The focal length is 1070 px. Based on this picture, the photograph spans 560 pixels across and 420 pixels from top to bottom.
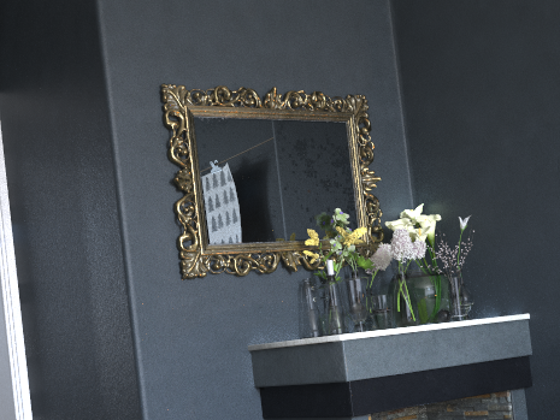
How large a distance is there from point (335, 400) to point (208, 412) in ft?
1.81

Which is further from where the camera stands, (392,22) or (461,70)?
(392,22)

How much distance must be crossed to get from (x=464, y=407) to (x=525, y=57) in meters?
1.48

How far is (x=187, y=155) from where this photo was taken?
4.29 m

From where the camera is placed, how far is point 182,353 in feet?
13.5

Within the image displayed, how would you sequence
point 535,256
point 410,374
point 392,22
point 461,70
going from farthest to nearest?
point 392,22
point 461,70
point 535,256
point 410,374

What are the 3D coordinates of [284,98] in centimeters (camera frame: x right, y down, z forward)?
(2, -47, 459)

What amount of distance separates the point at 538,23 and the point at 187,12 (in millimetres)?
1408

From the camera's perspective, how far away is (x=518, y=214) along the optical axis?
4430mm

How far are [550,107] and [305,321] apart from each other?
131 centimetres

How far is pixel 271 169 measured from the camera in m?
4.49

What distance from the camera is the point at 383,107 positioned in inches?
194

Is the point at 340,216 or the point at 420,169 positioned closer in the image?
the point at 340,216

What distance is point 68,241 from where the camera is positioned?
4473 mm

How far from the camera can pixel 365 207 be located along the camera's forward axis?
4.73 meters

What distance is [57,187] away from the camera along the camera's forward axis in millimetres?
4544

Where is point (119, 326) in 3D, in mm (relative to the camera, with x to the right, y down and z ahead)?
(-620, 452, 4113)

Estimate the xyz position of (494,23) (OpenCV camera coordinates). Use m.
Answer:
(0.89, -0.77, 4.54)

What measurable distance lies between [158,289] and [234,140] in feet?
2.36

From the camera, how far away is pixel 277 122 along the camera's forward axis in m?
4.55

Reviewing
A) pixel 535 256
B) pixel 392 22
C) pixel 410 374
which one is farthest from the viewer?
pixel 392 22

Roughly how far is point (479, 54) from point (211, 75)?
45.1 inches

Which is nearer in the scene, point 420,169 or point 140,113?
point 140,113
